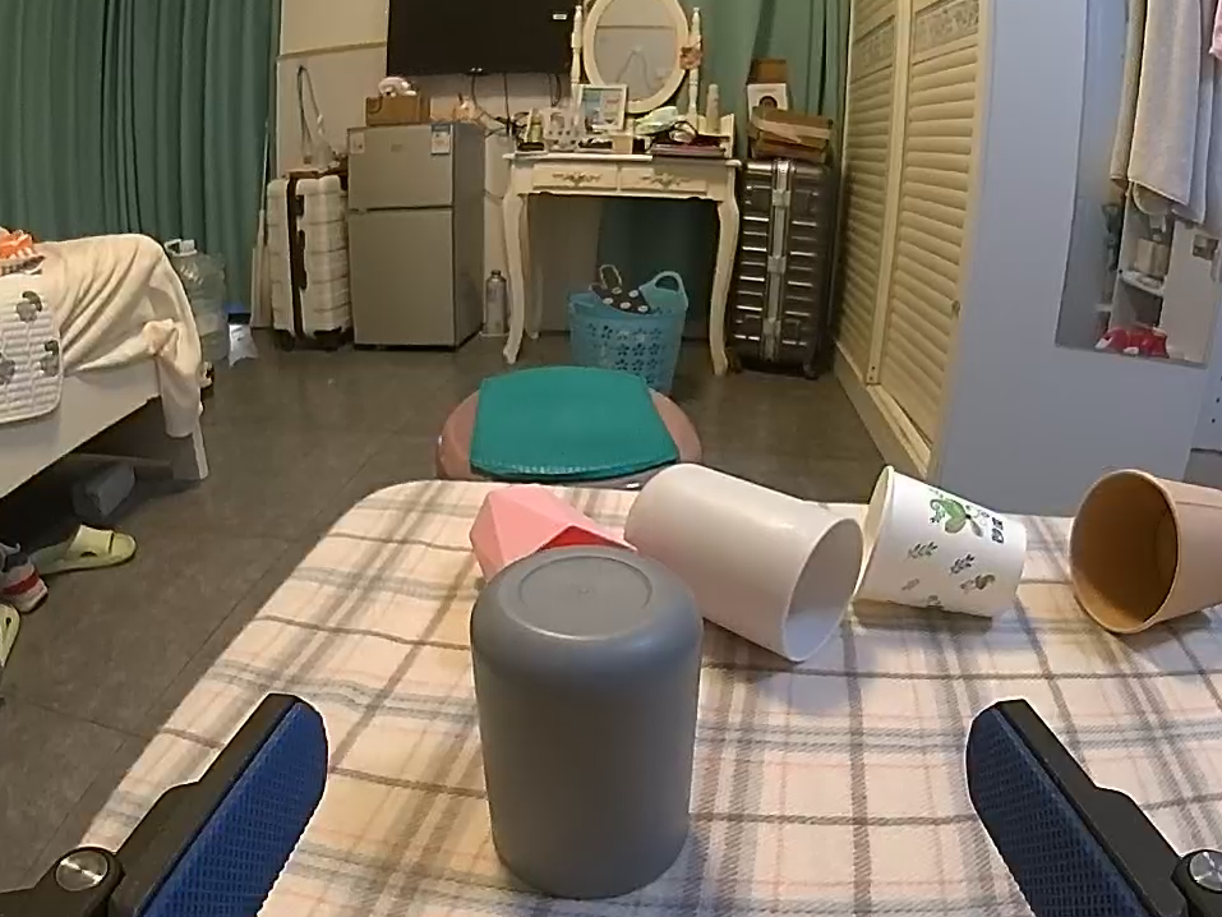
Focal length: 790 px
### Quick one: is the matte grey plastic cup near x=585, y=722 under 20 cm wide? Reply YES or NO.
YES

### how far away is the matte grey plastic cup near x=585, y=722 from the camera in this shot
Measure in centimetres. Tell me briefly.
Around 20.9 cm.

### Tell me the distance from the viewpoint to the plaid-clothed table near x=802, y=885. Measure in centimetres. Tell me briefly.
Close to 24.3 cm.

